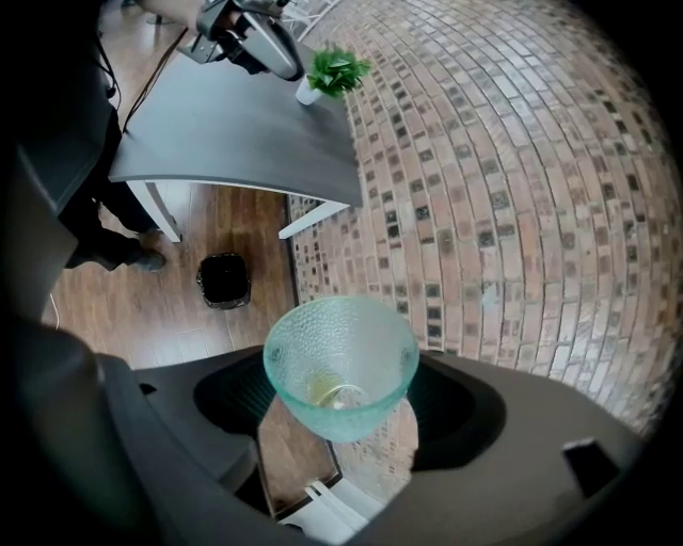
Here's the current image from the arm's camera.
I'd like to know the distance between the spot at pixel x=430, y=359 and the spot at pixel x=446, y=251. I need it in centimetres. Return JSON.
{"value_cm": 48.8}
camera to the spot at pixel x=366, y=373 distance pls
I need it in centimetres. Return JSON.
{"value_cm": 10.2}
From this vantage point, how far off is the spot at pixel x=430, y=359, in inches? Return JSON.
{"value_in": 2.5}
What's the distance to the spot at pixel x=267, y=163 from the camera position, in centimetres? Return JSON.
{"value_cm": 37.7}
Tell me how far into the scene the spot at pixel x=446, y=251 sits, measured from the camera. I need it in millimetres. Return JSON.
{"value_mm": 447}
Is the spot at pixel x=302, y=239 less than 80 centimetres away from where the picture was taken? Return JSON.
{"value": false}
